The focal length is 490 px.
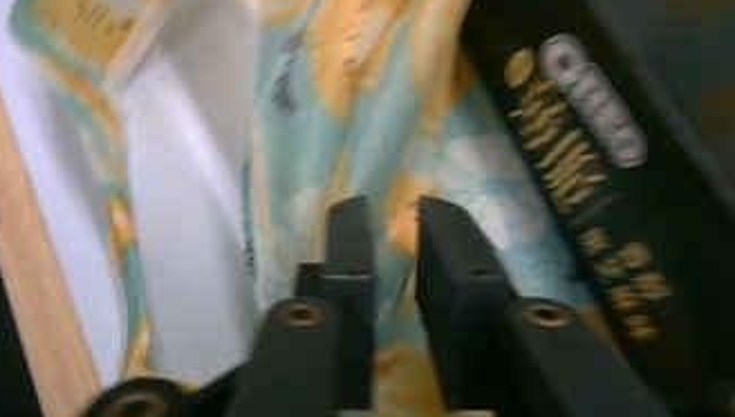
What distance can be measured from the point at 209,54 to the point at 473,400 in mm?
134

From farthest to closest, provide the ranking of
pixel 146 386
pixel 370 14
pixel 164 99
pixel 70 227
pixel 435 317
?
pixel 164 99
pixel 70 227
pixel 370 14
pixel 435 317
pixel 146 386

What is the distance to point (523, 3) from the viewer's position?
130mm

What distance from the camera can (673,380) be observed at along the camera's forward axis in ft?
0.38

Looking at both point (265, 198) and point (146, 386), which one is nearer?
point (146, 386)

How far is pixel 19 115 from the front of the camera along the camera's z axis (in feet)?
0.46

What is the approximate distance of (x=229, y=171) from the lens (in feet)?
0.46

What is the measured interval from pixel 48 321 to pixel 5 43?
0.09 meters

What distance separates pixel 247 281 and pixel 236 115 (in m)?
0.05

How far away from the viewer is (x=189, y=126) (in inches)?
5.73

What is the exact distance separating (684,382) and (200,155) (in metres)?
0.14

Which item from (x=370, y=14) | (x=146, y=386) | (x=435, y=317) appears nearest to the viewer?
(x=146, y=386)

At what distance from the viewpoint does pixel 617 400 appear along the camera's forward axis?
5.4 centimetres

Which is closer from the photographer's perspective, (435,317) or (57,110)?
(435,317)

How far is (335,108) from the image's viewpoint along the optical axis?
0.10 m

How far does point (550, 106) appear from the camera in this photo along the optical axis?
0.442ft

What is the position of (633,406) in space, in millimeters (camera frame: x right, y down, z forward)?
(28, 21, 53)

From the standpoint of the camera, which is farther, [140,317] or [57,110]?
[57,110]

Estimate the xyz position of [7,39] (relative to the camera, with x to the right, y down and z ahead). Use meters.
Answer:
(-0.115, -0.054, 0.150)

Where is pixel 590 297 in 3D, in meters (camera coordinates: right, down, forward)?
(0.064, 0.026, 0.143)

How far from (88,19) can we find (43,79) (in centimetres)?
3.2

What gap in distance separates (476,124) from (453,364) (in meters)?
0.10

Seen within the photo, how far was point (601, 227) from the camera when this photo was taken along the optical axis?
13.1cm
